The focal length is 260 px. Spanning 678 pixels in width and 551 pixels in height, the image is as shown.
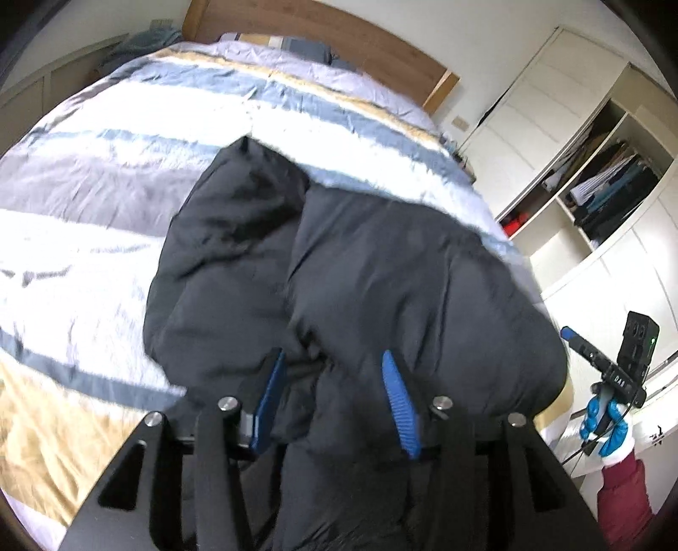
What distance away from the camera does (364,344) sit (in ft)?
0.52

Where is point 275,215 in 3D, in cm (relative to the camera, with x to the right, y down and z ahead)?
(-5.3, -6.1, 22.2)

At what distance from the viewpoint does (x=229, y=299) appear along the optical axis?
6.68 inches

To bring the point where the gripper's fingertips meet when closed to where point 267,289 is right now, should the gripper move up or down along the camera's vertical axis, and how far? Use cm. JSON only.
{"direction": "up", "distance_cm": 3.2}

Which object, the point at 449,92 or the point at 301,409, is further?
the point at 449,92

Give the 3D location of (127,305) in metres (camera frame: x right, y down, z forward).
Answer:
(-0.194, 0.019, 0.185)

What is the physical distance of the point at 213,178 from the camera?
209mm

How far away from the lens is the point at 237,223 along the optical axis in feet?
0.66

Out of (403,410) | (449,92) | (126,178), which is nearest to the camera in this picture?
(403,410)

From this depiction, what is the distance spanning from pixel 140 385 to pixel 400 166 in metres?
0.77

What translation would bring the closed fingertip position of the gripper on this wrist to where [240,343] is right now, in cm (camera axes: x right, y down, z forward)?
(-6.0, 0.3, 2.5)

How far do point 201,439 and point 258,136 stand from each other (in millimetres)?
544

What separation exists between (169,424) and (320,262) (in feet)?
0.48

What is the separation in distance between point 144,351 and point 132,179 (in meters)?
0.25

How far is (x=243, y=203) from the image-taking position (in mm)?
206

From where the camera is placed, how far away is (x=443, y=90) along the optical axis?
4.260 ft

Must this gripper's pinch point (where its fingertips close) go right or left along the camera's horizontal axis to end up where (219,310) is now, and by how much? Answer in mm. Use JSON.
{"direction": "left", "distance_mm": 79}

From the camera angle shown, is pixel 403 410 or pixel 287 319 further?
pixel 287 319

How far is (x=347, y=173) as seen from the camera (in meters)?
0.53

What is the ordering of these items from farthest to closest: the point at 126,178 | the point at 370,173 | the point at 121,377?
1. the point at 370,173
2. the point at 126,178
3. the point at 121,377

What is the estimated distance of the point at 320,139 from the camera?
1.885 feet

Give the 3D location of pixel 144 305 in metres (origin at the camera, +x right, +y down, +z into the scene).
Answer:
(-0.178, 0.019, 0.194)

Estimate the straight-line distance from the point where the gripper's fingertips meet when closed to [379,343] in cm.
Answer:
3.8

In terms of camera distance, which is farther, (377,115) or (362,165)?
(377,115)

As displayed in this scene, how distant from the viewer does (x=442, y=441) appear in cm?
5.7

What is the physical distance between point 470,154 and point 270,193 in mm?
2087

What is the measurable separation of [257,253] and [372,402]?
0.14 metres
